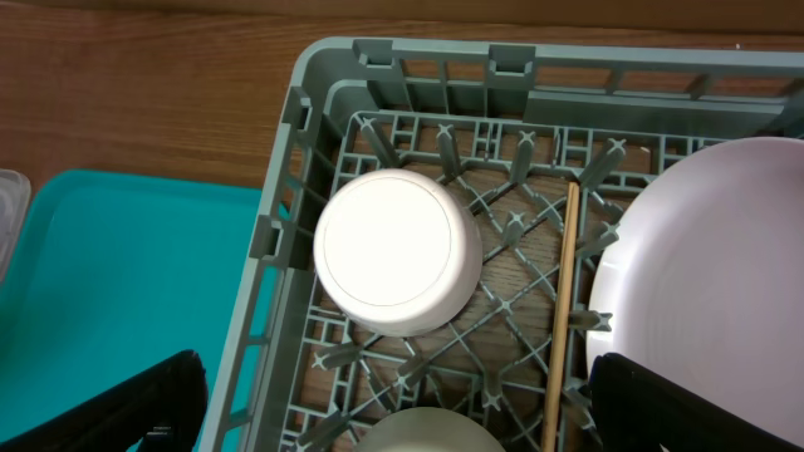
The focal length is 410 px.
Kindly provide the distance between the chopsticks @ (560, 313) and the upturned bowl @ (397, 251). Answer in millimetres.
around 126 millimetres
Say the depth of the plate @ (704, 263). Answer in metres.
around 0.217 metres
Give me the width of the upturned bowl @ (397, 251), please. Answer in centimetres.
around 11.1 centimetres
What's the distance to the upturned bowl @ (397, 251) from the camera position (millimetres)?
around 253 millimetres
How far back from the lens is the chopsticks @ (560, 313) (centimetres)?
around 28.4 centimetres
